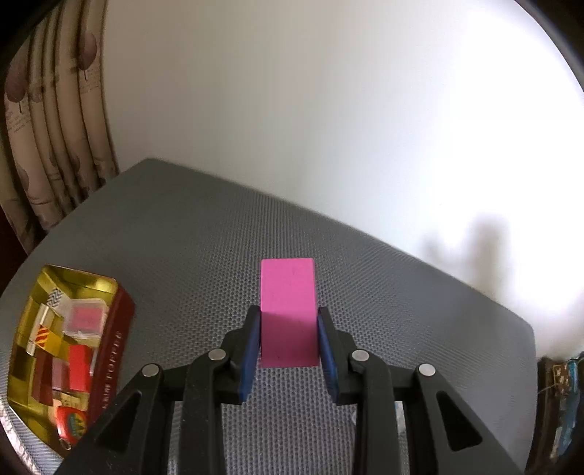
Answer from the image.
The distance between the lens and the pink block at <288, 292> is 120 mm.
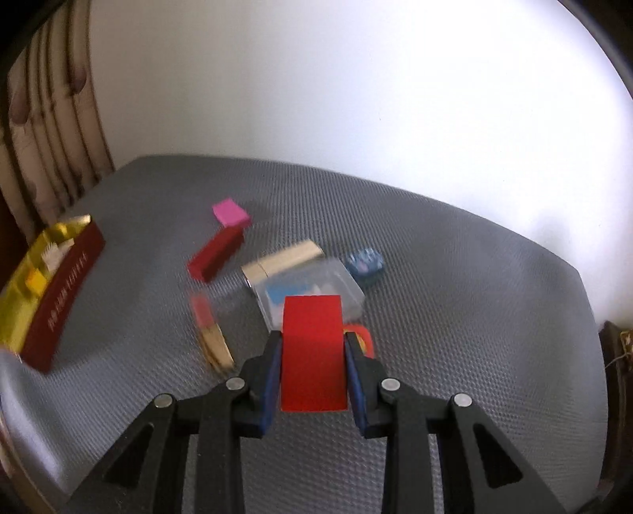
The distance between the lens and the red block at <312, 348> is 111 mm.
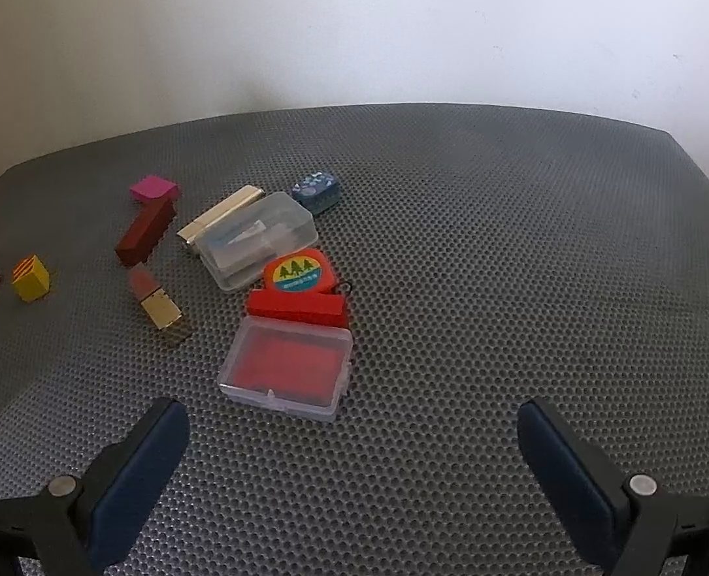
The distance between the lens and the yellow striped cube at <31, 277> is 289 mm.
